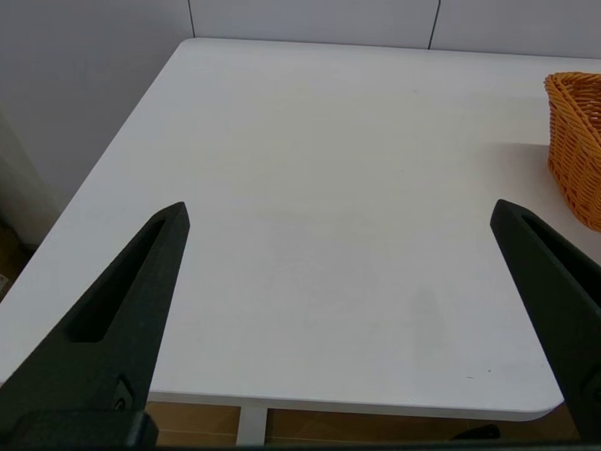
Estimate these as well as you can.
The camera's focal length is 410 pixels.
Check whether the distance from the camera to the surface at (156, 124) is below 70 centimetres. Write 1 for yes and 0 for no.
1

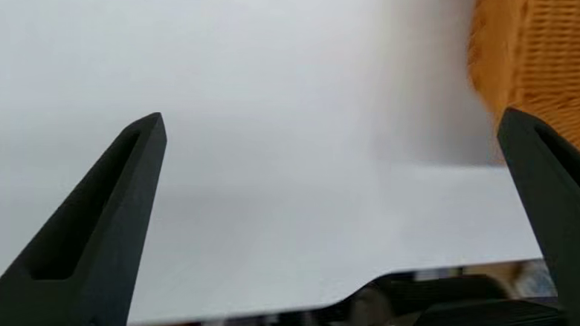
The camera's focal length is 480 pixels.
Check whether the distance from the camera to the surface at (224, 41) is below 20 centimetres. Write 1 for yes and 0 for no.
0

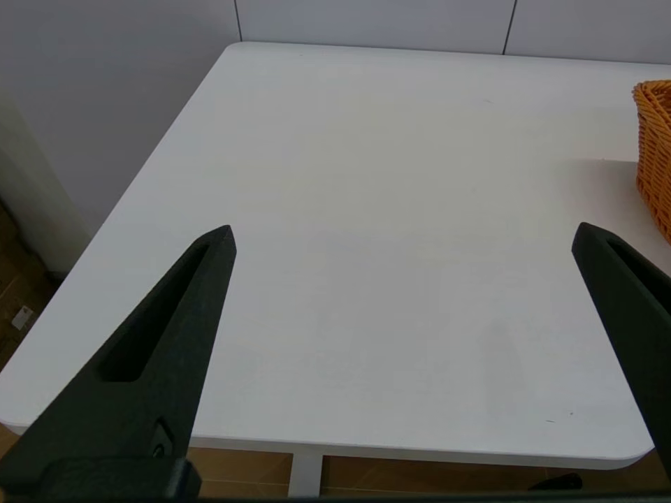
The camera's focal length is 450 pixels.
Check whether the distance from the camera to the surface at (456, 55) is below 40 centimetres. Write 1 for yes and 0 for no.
0

